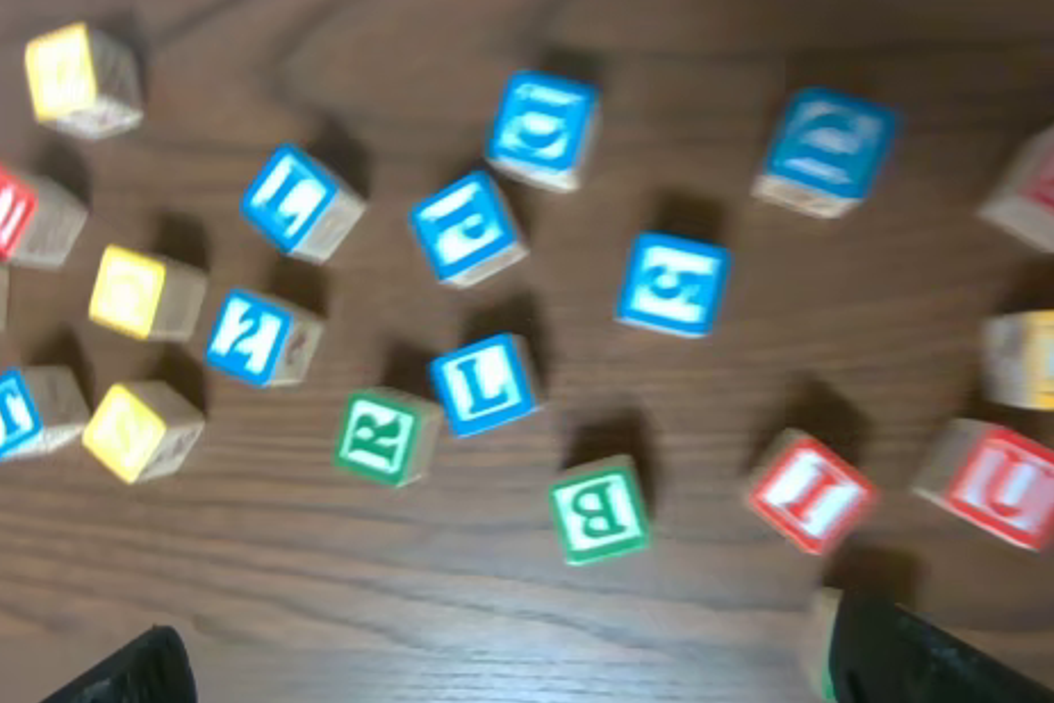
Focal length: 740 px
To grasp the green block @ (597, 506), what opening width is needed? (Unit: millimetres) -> About 30 millimetres.
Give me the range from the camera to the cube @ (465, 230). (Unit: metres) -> I'd estimate 0.264 metres.
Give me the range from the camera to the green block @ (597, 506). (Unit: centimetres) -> About 25.9 centimetres.
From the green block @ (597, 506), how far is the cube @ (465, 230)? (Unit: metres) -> Approximately 0.108 metres.
